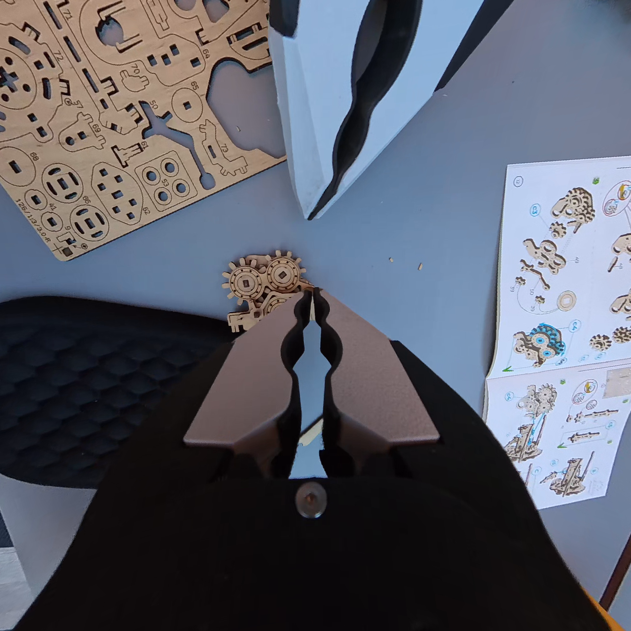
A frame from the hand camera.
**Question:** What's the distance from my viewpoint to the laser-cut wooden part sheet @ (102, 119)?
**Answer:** I'd estimate 13.6 cm.

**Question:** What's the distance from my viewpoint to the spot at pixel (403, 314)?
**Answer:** I'd estimate 18.7 cm.

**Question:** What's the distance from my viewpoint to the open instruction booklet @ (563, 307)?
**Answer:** I'd estimate 19.5 cm.

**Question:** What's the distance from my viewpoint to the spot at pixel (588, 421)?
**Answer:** I'd estimate 23.3 cm.

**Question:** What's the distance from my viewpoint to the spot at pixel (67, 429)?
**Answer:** I'd estimate 16.2 cm.

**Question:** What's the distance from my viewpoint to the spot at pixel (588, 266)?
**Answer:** I'd estimate 19.0 cm.

